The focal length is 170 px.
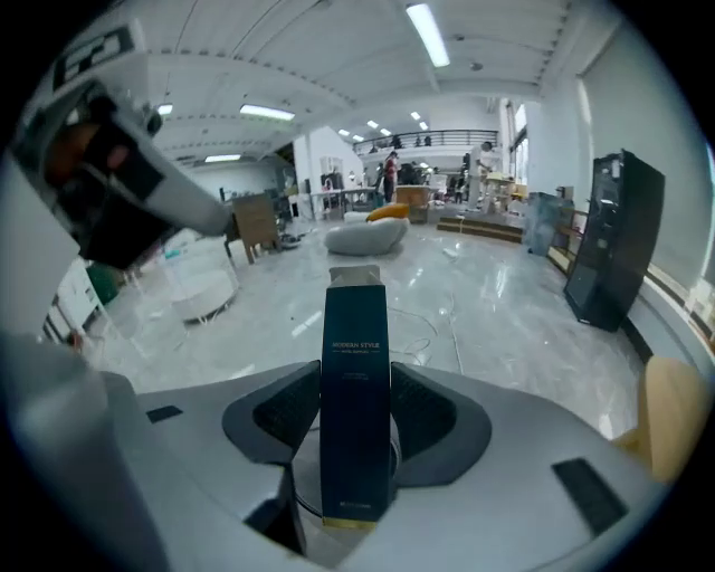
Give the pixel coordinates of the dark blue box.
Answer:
(356, 391)

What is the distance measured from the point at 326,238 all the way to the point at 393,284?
882 mm

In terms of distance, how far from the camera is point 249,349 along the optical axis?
66.6 centimetres

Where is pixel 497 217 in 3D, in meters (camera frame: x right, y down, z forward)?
(2.794, -1.296, 2.687)

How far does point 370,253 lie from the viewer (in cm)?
159.4

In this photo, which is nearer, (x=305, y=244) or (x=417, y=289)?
(x=417, y=289)

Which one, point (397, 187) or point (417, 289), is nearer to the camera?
point (417, 289)

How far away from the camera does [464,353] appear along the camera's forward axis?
23.17 inches

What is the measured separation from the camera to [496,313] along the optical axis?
76.8cm

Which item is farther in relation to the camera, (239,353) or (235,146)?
(235,146)

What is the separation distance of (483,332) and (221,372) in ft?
3.847

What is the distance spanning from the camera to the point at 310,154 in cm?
417.9

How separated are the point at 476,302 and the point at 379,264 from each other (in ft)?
2.658

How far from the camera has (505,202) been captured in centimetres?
291.4

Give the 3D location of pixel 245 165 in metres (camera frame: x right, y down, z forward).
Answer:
(-3.827, -3.940, 4.413)

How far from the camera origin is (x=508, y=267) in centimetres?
125.6

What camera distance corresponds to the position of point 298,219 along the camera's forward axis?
448.1 cm

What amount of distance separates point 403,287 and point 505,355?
67.6cm
